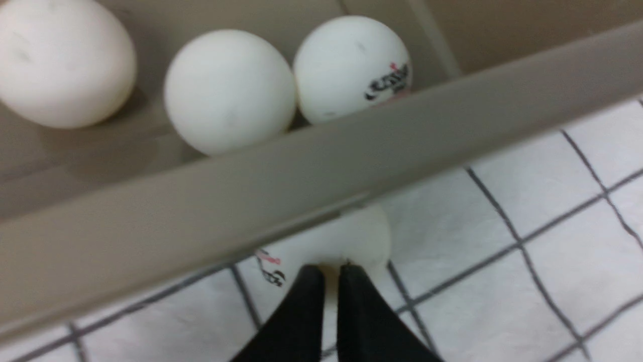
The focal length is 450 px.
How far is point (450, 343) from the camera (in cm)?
15.2
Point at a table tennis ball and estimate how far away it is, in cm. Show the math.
Pixel: (351, 67)
Edges: (296, 81), (404, 46)
Size in the image = sqrt((404 - 296)^2 + (81 - 46)^2) = 114 px
True size ≈ 3.5 cm
Depth = focal length * true size / size in the image = 450 * 3.5 / 114 = 13.8 cm
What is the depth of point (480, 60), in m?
0.177
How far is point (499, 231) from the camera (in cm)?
17.1
